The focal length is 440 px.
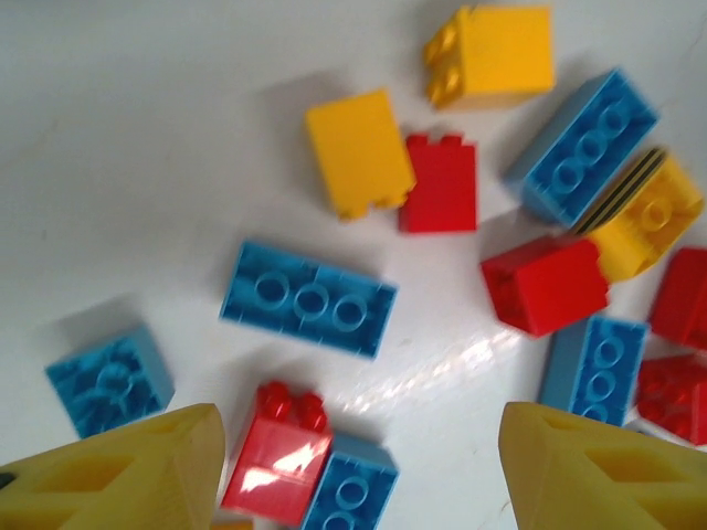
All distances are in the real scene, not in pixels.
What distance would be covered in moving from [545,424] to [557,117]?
16.4 cm

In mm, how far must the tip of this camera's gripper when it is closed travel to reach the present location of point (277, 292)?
87

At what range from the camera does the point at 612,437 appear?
0.07 m

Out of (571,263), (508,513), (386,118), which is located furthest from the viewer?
(508,513)

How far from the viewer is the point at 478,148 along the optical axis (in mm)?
199

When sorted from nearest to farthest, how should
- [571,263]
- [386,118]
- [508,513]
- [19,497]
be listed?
[19,497]
[386,118]
[571,263]
[508,513]

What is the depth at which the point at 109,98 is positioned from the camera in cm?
17.0

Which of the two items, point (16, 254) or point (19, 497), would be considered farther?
point (16, 254)

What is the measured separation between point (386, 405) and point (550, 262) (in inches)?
3.83

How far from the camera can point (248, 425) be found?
171 millimetres

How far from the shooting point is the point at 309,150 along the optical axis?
18.6 cm

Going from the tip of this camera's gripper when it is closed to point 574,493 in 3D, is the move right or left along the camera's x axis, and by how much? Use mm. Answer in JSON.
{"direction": "right", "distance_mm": 31}

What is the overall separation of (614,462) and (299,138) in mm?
157

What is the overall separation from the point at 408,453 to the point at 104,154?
187 millimetres

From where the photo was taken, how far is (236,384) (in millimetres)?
189

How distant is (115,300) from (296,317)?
0.07 m

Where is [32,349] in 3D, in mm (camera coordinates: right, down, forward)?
(-129, 34, 173)

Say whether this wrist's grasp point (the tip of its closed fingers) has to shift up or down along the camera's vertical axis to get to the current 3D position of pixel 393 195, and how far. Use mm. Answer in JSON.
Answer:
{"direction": "up", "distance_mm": 61}

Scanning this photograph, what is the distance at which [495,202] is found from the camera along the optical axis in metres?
0.20

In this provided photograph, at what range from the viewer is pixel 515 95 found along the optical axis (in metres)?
0.17

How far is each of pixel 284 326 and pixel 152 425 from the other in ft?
0.30

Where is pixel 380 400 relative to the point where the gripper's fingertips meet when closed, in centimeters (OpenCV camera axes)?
(1.1, 2.9, 10.9)

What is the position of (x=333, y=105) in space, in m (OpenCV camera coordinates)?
(-0.008, -0.057, 0.155)

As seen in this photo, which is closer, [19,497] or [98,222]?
[19,497]

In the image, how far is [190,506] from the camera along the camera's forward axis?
0.258ft

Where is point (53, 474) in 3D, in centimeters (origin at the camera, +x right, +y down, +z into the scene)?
(-4.6, 3.2, 6.5)

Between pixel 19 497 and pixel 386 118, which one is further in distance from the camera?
pixel 386 118
